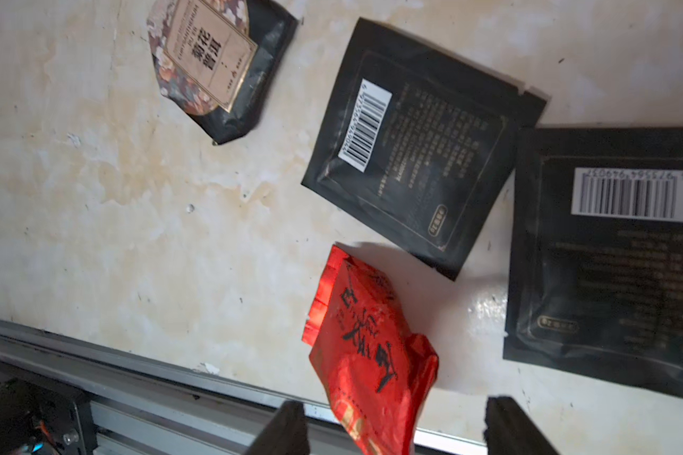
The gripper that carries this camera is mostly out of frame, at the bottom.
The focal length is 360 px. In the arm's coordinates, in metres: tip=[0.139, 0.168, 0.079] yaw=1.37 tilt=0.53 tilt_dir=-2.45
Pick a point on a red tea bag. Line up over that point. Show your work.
Red tea bag: pixel (371, 352)
Where the gripper would land: (434, 366)
Offset right in the picture ~ -0.027 m
Offset up in the picture ~ -0.002 m
Picture right, in the arm's axes = (cos(yaw), sin(yaw)) = (cos(1.37), sin(1.37)) = (0.199, 0.980)
Picture up, in the arm's axes = (-sin(yaw), cos(yaw)) = (-0.980, 0.199)
Move = offset right * picture right + offset up * picture up = -0.027 * (0.199, 0.980) + (-0.002) * (-0.980, 0.199) = (-0.003, -0.027) m
Goal = tip + move = (0.139, 0.168) + (-0.003, -0.027) = (0.136, 0.141) m
Distance to move = sqrt((-0.003)**2 + (-0.027)**2) = 0.027 m
Already lined up (within 0.02 m)? 0.027 >= 0.02, so no
